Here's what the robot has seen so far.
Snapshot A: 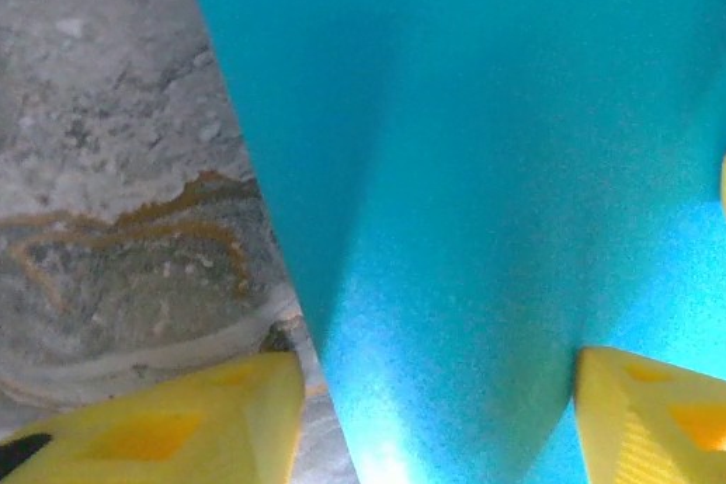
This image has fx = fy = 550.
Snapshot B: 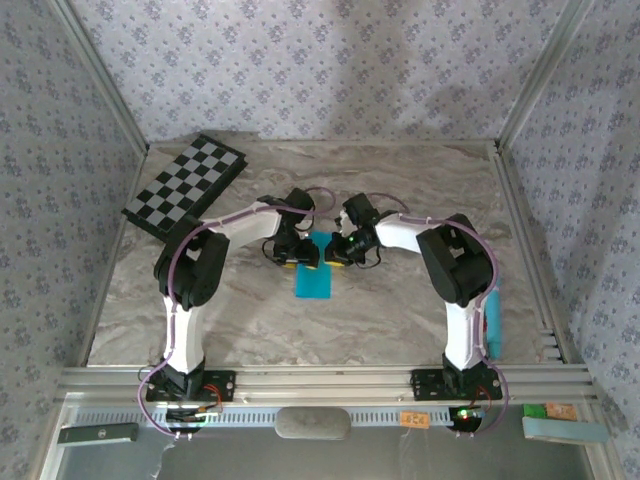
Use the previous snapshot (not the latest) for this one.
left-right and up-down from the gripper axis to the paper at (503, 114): right: 1.0 cm, then up: 4.6 cm
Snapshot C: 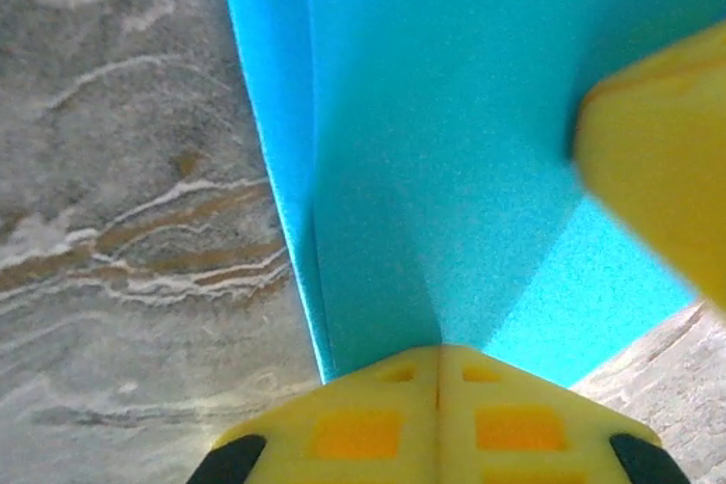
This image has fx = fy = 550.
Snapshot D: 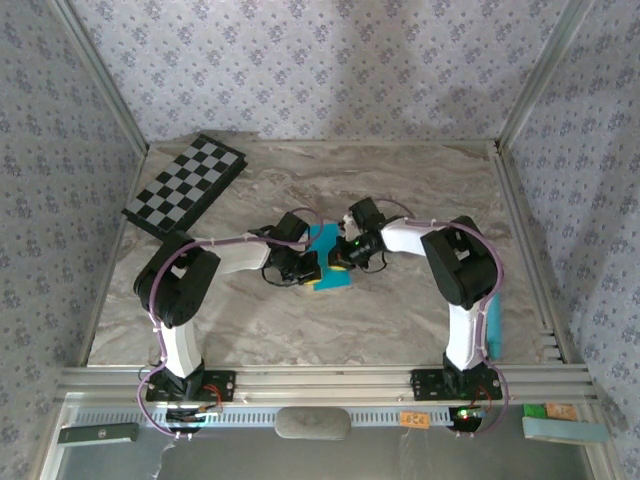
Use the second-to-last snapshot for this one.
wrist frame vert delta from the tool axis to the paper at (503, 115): up: 4.5 cm
